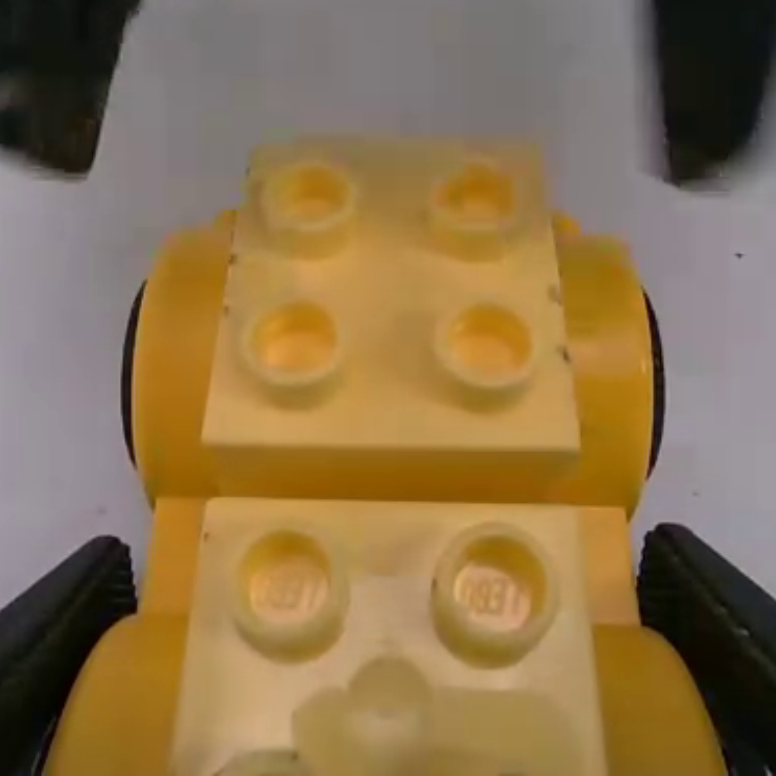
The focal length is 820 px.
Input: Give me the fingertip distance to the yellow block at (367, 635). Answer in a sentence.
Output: That's about 3.0 cm.
